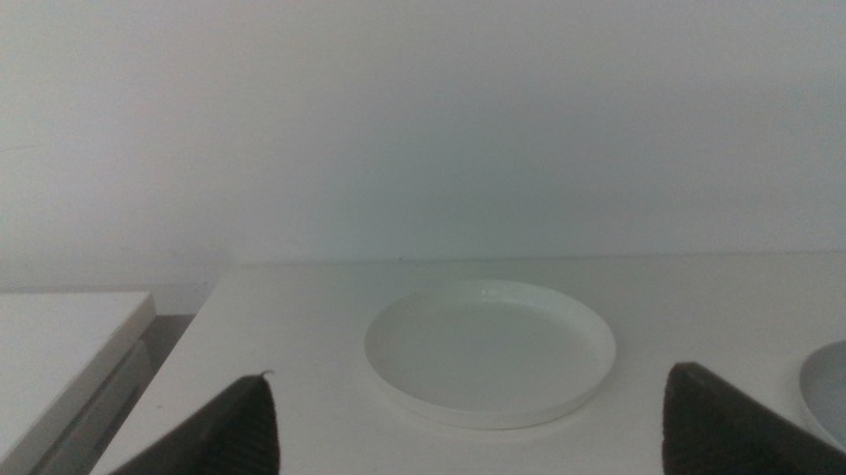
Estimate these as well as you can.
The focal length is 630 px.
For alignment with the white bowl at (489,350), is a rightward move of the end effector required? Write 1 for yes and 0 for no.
1
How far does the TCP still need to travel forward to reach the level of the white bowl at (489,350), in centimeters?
32 centimeters
